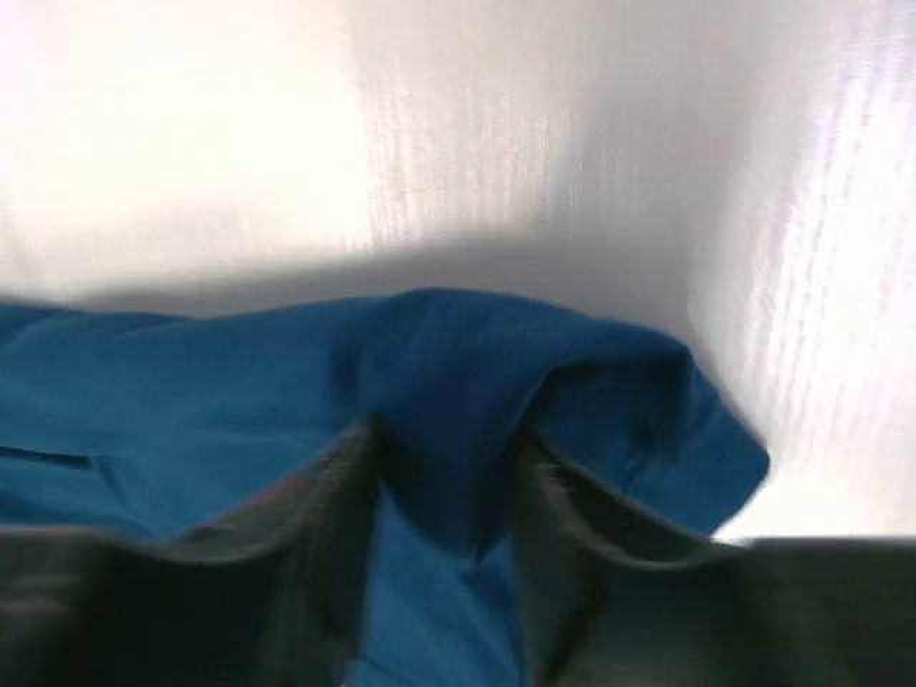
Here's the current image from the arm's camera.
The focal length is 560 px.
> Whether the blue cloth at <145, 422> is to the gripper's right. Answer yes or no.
no
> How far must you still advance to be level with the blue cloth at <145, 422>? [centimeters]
Roughly 2.5 cm ahead of the tips.
